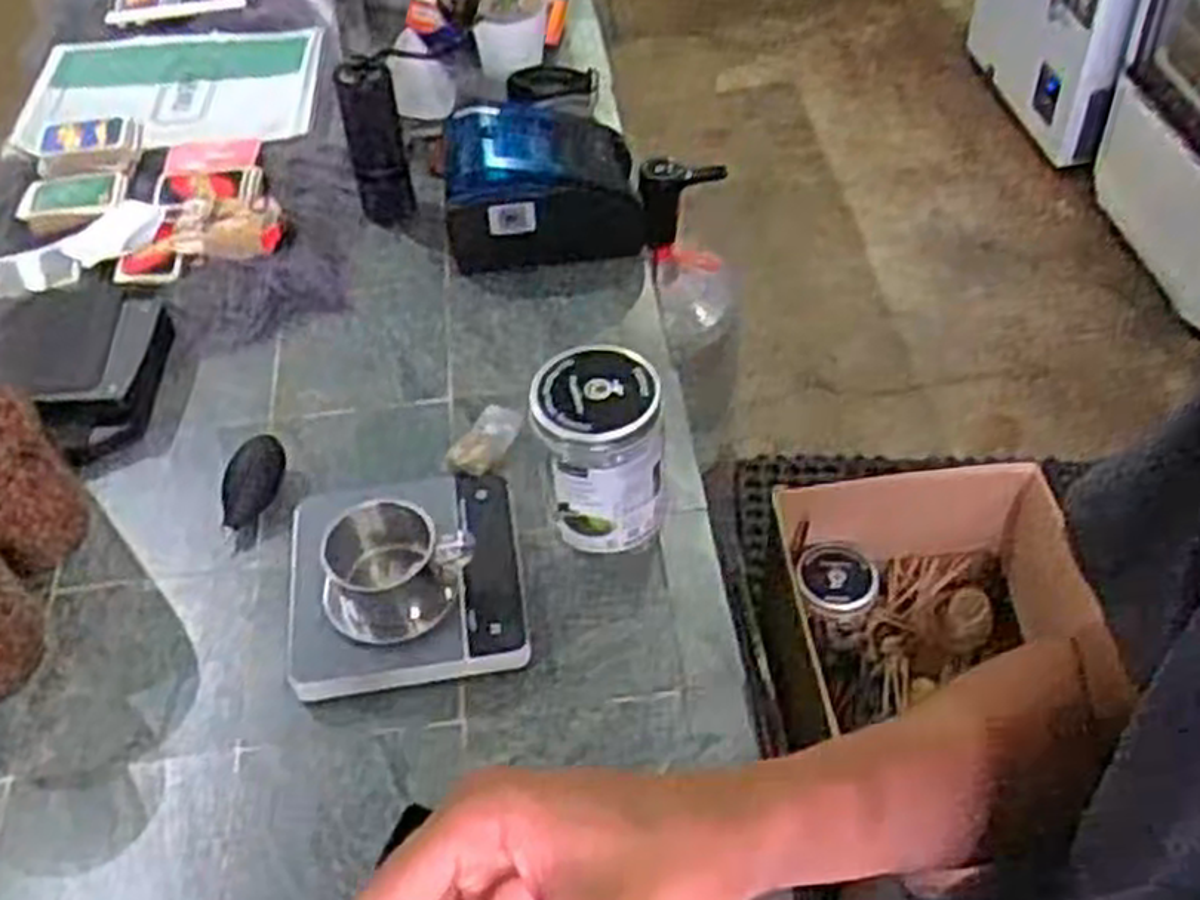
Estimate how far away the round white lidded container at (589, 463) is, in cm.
80.8
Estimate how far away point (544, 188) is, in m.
0.987
